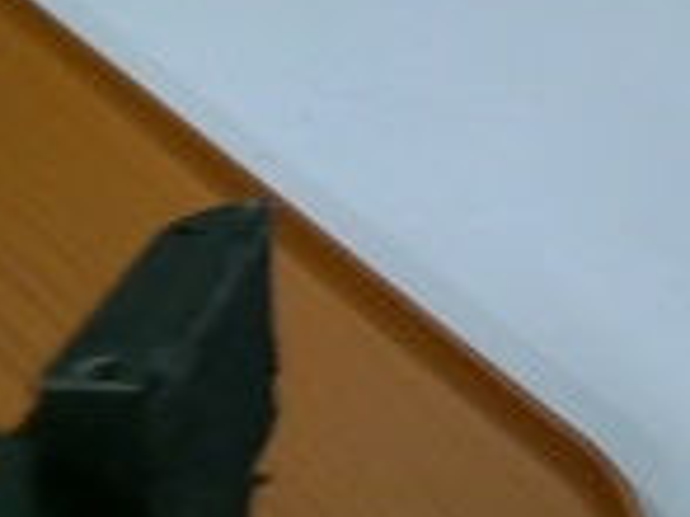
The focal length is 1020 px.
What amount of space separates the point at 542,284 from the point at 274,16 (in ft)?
0.526

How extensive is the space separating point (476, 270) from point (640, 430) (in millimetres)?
66

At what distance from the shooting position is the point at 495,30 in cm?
36.3

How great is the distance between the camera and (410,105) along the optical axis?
1.113 feet

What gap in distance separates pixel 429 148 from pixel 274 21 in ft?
0.305

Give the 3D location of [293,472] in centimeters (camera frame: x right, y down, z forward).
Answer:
(-1.2, 5.0, 24.9)

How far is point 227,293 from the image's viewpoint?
0.274 feet

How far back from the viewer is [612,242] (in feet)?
0.953

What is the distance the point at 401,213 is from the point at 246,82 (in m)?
0.086

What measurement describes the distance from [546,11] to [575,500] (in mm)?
199

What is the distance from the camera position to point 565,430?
236mm

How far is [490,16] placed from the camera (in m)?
0.369

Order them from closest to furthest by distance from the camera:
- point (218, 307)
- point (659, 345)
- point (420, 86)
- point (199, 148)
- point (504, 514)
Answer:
point (218, 307) → point (504, 514) → point (659, 345) → point (199, 148) → point (420, 86)

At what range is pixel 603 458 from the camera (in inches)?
9.06

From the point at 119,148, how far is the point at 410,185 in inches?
3.73

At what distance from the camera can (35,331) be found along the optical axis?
0.287 metres

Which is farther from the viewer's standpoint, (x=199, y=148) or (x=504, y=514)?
(x=199, y=148)

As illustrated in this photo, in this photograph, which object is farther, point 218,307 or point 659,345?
point 659,345

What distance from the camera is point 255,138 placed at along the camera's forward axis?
33.5 cm

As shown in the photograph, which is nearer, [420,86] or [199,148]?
[199,148]

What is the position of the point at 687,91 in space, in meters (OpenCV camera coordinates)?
(0.116, -0.056, 0.332)

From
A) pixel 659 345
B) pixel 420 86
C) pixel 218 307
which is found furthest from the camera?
pixel 420 86

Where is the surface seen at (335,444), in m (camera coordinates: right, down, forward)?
(-0.002, 0.045, 0.252)
